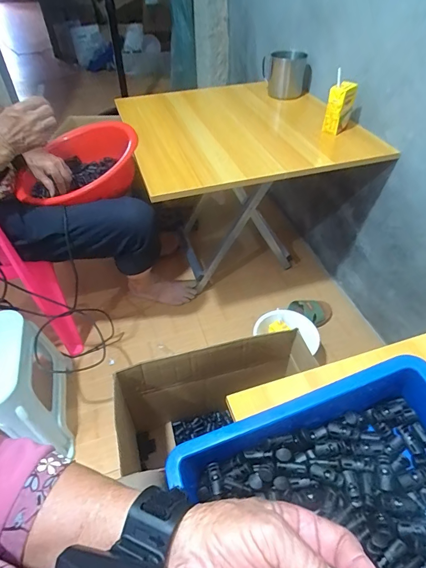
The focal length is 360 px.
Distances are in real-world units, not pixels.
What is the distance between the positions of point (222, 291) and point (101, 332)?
42.0cm

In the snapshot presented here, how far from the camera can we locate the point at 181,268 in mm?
1389

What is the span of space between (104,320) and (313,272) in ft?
2.47

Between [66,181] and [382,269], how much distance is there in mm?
904

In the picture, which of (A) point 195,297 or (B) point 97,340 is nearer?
(B) point 97,340

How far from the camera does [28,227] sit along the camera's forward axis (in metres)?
0.78

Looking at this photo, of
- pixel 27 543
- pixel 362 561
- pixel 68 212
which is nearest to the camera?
pixel 362 561

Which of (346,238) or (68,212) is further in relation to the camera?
(346,238)

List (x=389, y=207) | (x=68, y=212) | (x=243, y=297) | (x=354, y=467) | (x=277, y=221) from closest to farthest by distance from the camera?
(x=354, y=467)
(x=68, y=212)
(x=389, y=207)
(x=243, y=297)
(x=277, y=221)

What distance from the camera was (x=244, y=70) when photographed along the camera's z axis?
146.1cm

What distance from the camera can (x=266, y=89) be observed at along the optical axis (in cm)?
114.1

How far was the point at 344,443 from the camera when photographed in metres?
0.33

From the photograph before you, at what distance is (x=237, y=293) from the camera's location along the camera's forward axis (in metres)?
1.23

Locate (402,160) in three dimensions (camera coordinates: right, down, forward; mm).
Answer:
(450, -294, 853)

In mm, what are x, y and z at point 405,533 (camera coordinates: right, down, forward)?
(148, 192, 275)

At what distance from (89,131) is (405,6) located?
31.83 inches

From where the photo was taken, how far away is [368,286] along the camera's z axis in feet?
3.59

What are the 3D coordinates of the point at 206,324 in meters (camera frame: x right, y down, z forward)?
(-0.021, 0.128, 1.137)

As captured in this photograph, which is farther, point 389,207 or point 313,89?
point 313,89

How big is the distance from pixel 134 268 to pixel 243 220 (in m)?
0.36

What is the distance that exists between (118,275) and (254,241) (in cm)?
52.7

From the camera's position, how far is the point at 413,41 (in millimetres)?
755

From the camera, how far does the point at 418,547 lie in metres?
0.27
